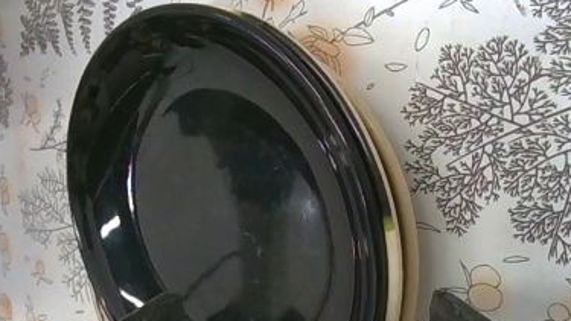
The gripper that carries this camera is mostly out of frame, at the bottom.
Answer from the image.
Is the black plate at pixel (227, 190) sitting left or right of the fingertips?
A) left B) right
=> A)
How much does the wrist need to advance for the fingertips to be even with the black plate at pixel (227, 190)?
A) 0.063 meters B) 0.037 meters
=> A)
